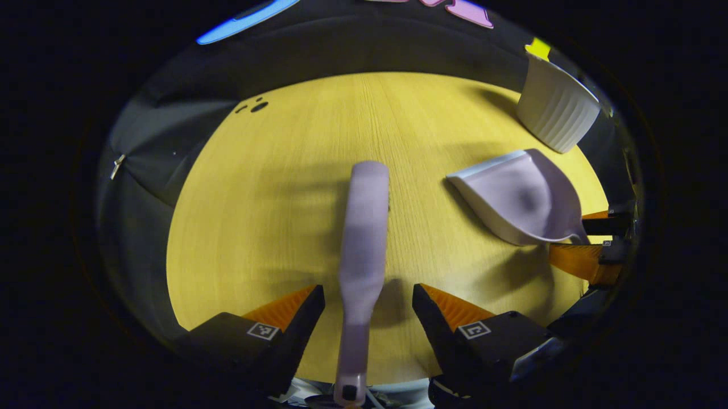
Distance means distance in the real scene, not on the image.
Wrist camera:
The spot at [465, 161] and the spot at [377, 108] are 203 millimeters apart.
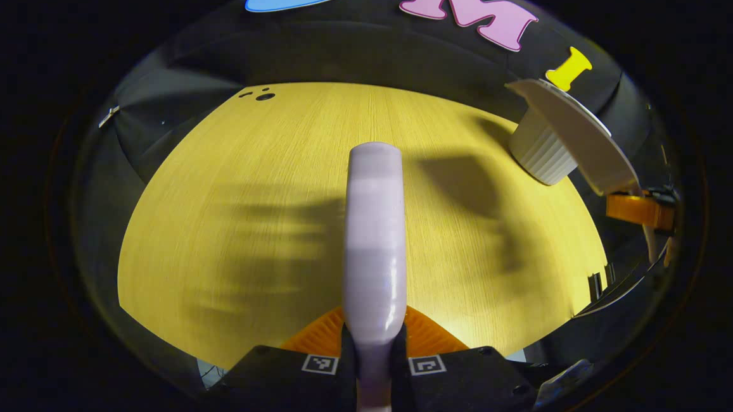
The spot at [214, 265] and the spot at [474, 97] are 766 millimeters apart.
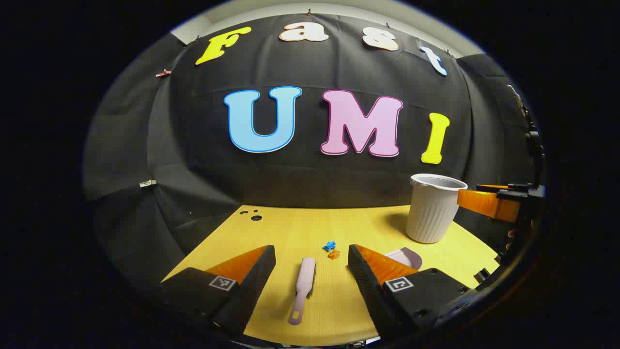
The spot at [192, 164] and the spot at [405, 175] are 1090 millimeters apart.
